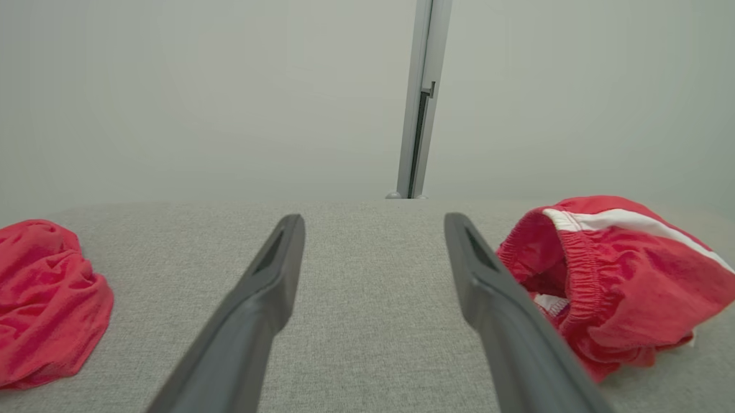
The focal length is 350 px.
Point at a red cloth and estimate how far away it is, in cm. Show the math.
Position in the image: (623, 279)
Endpoints: (566, 200), (679, 345)
Apparent size = sqrt((679 - 566)**2 + (345 - 200)**2) = 184 px
Real size ~ 11.6 cm
Distance from the camera = focal length * real size / apparent size = 350 * 11.6 / 184 = 22.1 cm
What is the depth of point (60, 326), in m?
0.225
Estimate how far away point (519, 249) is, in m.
0.289
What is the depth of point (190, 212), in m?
0.426
